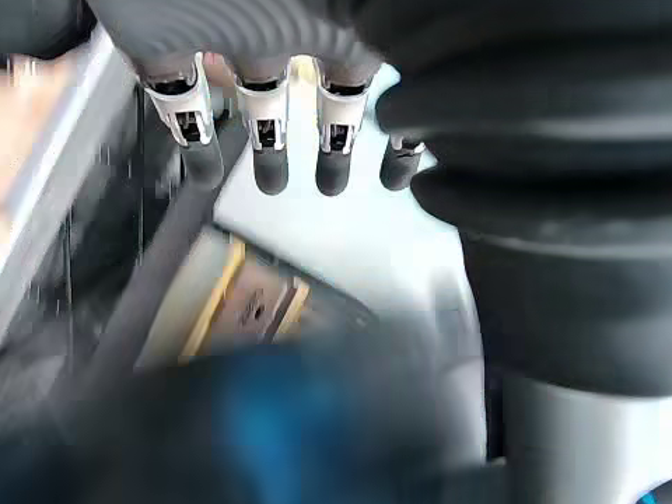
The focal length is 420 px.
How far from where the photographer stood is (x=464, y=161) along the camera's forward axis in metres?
0.07

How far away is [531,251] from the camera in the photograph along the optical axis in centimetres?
6.7

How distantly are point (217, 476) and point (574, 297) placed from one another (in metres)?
0.17

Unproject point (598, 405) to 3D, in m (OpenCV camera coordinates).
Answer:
(0.049, 0.029, 0.081)

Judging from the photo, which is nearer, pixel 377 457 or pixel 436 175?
pixel 436 175

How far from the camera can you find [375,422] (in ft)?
0.62

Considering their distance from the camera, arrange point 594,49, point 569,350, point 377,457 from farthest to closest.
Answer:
1. point 377,457
2. point 569,350
3. point 594,49

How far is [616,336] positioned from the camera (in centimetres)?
6.7

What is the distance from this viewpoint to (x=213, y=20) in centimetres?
8.2

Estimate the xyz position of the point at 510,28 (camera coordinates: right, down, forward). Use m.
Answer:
(0.022, -0.028, 0.055)

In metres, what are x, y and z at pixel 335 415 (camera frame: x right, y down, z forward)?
(0.000, 0.075, 0.192)

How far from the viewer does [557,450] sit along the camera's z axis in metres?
0.10

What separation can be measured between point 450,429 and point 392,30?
0.17m

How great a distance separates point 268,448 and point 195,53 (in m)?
0.16

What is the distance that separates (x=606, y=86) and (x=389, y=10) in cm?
3.2

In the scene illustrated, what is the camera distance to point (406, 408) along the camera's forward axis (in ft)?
0.63

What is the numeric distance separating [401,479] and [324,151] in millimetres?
136

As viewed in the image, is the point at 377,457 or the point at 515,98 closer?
the point at 515,98

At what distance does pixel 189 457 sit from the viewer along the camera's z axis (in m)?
0.18

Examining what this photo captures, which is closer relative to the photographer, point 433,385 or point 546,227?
point 546,227

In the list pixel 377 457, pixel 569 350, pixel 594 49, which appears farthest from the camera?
pixel 377 457

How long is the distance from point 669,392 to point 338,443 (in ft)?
0.46

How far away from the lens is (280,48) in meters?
0.09
